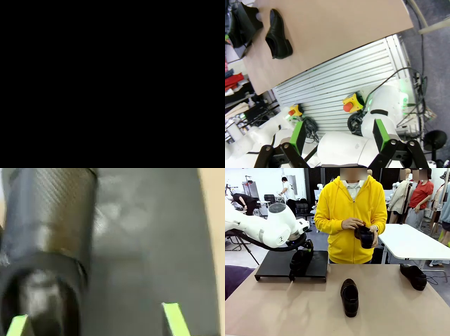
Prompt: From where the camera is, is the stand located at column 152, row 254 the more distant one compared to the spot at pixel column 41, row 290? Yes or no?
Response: yes

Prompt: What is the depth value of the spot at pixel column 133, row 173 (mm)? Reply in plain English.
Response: The spot at pixel column 133, row 173 sits 275 mm from the camera.

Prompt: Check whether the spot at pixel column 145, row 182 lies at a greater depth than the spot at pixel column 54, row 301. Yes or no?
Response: yes

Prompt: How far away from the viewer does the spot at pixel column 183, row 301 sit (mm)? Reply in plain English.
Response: The scene depth at the spot at pixel column 183, row 301 is 289 mm.

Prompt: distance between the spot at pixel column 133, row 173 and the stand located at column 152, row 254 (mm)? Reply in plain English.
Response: A straight line from the spot at pixel column 133, row 173 to the stand located at column 152, row 254 would be 87 mm long.

